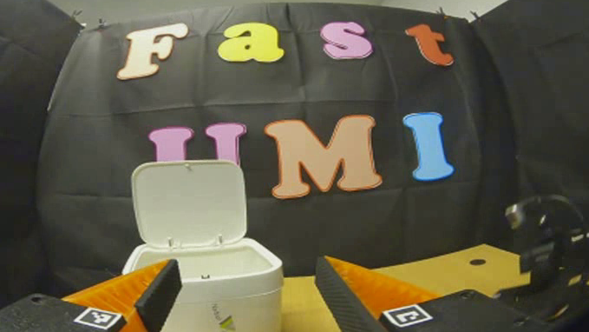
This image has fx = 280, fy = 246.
the white desktop bin at (223, 313) or the point at (48, 18) in front: the white desktop bin at (223, 313)
closer one (the point at (134, 276), the point at (133, 133)): the point at (134, 276)
the point at (68, 240) distance to camera: 25.7 in
the point at (468, 69) range from camera: 30.0 in
the point at (136, 231) z distance from camera: 28.0 in
camera range to the point at (291, 110): 32.6 in
